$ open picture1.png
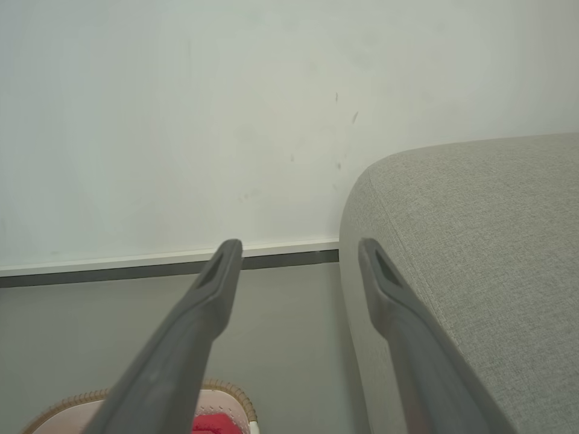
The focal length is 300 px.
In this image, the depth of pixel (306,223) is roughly 65 centimeters.
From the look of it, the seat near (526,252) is 21 centimeters from the camera.
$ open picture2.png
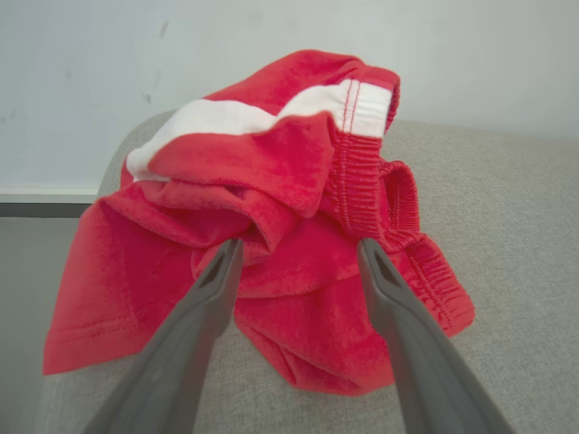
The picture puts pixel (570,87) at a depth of 43 centimeters.
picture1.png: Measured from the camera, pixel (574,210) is 23 centimeters away.
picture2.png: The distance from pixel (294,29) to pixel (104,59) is 23 centimeters.
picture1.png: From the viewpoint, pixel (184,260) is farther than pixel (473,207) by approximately 44 centimeters.
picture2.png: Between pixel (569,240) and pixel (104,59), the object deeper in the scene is pixel (104,59).
